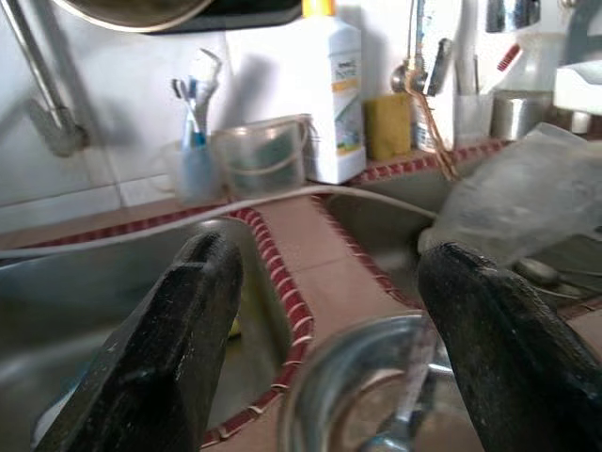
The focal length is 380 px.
1. What's the distance to point (301, 104) from the camera position?
Approx. 49.1 cm
2. Between point (447, 48) and point (558, 137), how far is it?
Approx. 18.3 cm
3. Where along the depth axis is point (335, 189), counting from the camera?
Approx. 49.4 cm
